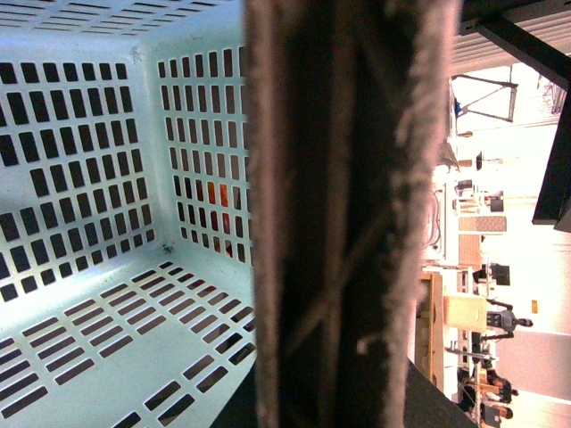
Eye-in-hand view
Q: Give the depth of the surface at x=131, y=35 relative to the camera. In m, please. Just the number.
A: 0.269
Q: Check: the surface at x=27, y=356 nearer than 0.1 m to camera? Return a boolean.
A: false
Q: Guess how far the surface at x=90, y=112 is from the lens. In m, please. Just the number.
A: 0.282
Q: In this picture, how far from the camera is the surface at x=51, y=130 in m? Just the number.
A: 0.266
